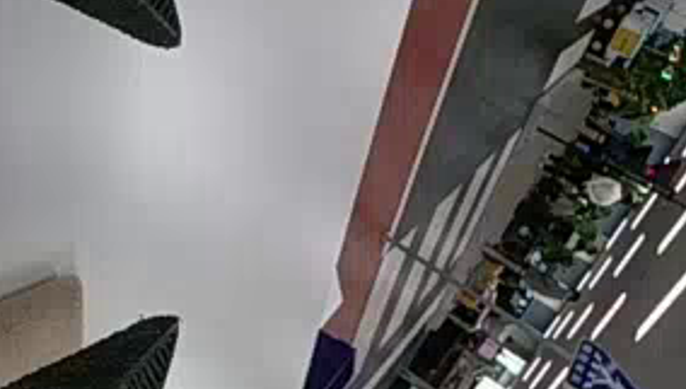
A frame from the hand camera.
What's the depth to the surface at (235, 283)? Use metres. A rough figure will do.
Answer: 0.5 m.
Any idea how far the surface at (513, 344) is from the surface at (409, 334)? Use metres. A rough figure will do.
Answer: 4.2 m.
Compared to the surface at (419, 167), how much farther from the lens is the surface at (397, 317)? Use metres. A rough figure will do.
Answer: 2.2 m.
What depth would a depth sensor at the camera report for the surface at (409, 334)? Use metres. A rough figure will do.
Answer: 7.4 m.
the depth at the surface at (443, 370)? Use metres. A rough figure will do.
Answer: 9.5 m.
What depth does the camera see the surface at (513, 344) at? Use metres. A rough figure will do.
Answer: 10.5 m.
